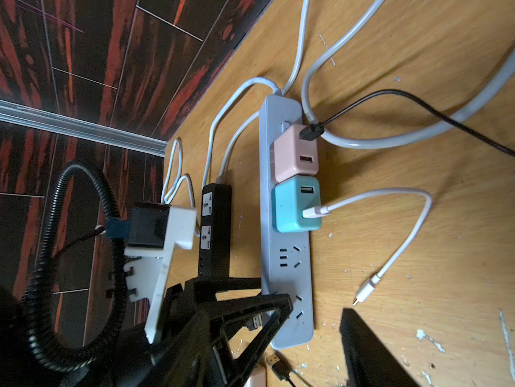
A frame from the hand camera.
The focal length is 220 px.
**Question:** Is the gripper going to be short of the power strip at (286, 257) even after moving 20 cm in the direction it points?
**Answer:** no

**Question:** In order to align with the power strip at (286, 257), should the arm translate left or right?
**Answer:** right

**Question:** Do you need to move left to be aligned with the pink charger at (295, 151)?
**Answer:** no

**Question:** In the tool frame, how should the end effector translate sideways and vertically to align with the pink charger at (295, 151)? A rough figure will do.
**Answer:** 2 cm right, 4 cm up

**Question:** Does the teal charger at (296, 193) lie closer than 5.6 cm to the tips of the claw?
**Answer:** no

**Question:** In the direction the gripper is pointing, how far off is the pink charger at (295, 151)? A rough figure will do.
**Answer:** roughly 12 cm

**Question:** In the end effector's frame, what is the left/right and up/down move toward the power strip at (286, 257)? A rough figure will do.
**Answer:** 1 cm right, 5 cm down

